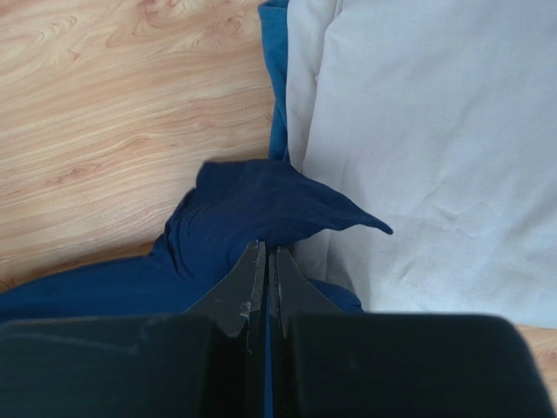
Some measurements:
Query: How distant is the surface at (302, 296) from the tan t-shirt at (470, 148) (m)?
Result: Approximately 0.194 m.
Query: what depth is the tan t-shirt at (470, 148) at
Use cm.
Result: Estimated at 23.5 cm.
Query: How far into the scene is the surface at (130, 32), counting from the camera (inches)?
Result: 11.5 in.
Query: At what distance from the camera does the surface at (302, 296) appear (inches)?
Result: The camera is 3.5 in from the surface at (302, 296).
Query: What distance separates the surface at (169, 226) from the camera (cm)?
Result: Roughly 30.6 cm from the viewpoint.
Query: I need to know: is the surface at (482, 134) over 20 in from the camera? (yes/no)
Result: No
